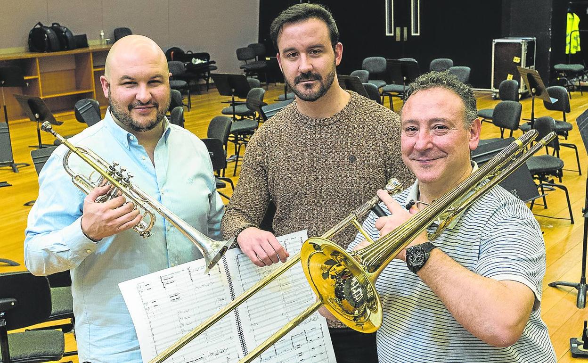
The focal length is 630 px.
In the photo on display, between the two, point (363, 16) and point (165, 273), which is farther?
point (363, 16)

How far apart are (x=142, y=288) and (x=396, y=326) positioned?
82 cm

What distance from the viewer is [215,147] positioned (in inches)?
262

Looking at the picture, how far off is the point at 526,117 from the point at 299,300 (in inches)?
420

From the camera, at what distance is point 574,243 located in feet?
21.0

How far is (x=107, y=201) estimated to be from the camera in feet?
6.78

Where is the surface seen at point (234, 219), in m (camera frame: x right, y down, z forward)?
(-0.23, 0.15, 2.45)

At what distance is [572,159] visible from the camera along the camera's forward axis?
9.48 meters

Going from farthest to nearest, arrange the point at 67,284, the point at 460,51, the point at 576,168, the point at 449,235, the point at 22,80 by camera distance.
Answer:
1. the point at 460,51
2. the point at 22,80
3. the point at 576,168
4. the point at 67,284
5. the point at 449,235

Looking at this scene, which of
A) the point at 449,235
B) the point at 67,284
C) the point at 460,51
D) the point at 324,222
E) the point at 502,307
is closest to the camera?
the point at 502,307

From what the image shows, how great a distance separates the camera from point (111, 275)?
221 cm

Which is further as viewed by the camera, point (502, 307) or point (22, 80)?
point (22, 80)

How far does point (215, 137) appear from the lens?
7379 millimetres

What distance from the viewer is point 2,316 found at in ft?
10.5

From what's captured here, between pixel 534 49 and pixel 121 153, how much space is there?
548 inches

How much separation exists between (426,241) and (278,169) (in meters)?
0.94

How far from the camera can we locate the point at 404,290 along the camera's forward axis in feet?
6.28

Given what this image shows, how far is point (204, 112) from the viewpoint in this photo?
542 inches

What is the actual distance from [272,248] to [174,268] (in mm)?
343

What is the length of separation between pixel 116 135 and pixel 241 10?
647 inches

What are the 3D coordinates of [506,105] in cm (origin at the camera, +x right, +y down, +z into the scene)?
(271, -97, 810)

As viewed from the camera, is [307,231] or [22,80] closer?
[307,231]

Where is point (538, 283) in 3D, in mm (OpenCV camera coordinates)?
(655, 272, 1695)
